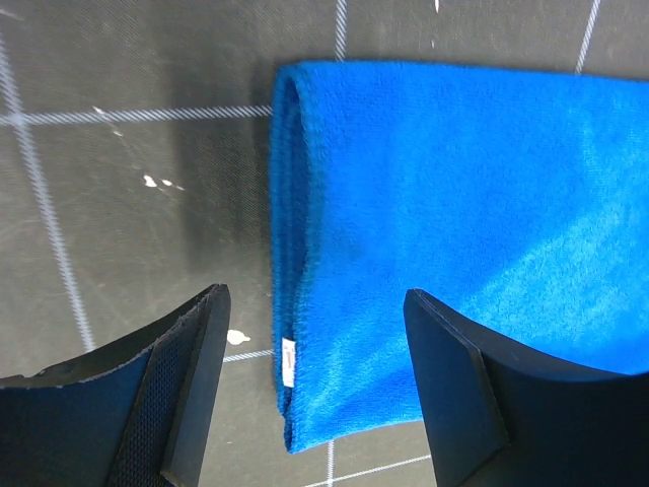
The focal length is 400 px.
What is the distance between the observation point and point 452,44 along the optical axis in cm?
14.8

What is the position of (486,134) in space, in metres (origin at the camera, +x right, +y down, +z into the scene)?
(0.064, -0.044, 0.158)

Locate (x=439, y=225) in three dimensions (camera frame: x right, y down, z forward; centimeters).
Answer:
(4.8, -0.8, 16.6)

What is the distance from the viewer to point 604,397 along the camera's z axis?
0.047 meters

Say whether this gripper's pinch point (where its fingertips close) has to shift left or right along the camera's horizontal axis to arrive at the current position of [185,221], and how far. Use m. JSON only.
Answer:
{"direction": "left", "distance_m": 0.050}

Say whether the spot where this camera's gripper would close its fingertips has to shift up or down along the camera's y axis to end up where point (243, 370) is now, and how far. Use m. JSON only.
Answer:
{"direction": "down", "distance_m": 0.041}

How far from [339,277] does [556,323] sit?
0.133 meters

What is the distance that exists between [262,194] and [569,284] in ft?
0.536

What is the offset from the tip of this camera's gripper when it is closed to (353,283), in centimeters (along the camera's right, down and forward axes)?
(1.5, -0.3, 1.1)

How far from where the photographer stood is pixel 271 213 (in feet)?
0.518

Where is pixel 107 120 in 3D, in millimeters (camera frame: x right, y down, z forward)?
(-71, -41, 130)

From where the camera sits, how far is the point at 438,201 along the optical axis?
16.2cm

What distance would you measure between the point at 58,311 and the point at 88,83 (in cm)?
8.7

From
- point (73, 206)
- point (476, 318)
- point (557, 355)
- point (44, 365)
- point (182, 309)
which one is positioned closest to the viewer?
point (182, 309)

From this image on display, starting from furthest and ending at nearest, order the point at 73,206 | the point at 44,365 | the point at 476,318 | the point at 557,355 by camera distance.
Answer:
1. the point at 557,355
2. the point at 476,318
3. the point at 44,365
4. the point at 73,206

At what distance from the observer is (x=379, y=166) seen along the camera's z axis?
147 mm

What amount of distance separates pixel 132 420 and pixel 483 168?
14.9 cm

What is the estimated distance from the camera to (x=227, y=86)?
135 mm

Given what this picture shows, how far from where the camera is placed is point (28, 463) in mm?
52

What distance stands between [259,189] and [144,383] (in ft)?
0.296

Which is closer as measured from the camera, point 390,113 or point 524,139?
point 390,113

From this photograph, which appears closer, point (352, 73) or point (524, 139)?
point (352, 73)

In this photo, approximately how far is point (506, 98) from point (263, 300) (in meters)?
0.129

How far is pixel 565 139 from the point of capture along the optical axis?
0.170m

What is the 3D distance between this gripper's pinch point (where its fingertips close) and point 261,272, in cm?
3.1

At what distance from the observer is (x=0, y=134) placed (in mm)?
123

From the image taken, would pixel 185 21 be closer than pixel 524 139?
Yes
